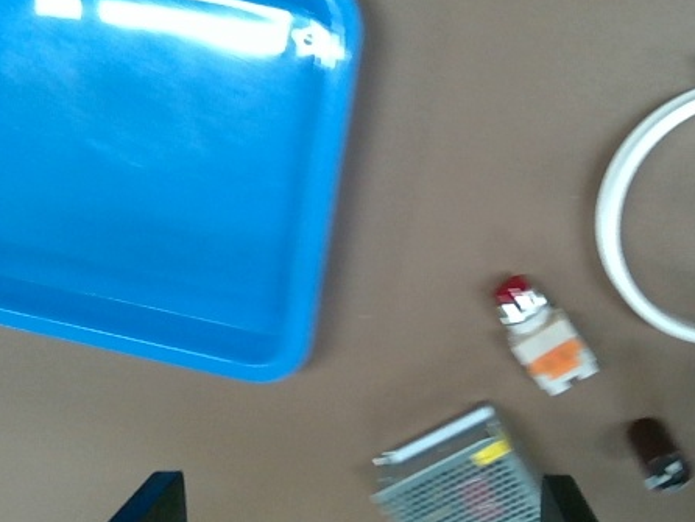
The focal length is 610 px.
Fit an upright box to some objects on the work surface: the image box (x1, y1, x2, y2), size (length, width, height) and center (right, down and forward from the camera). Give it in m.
small glue bottle: [494, 276, 598, 396], [0.082, 0.040, 0.030], [0.126, 0.046, 0.389] m
small black object: [626, 418, 692, 492], [0.029, 0.027, 0.050], [0.208, 0.129, 0.388] m

